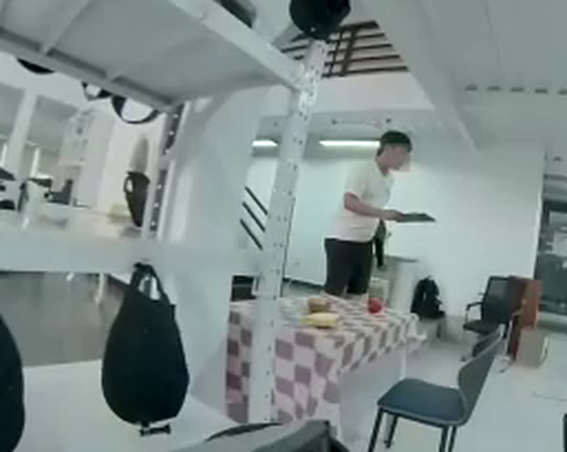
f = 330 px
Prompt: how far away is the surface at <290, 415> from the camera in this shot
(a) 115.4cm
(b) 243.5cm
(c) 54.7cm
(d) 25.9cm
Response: a

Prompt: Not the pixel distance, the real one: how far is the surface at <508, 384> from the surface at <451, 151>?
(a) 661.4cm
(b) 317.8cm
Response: b

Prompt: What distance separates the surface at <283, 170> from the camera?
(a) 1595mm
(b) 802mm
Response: b

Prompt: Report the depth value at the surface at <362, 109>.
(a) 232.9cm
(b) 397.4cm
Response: b

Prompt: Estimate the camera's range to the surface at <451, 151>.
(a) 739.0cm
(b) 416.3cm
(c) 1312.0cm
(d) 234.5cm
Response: b

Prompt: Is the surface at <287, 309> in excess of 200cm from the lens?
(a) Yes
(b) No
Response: b

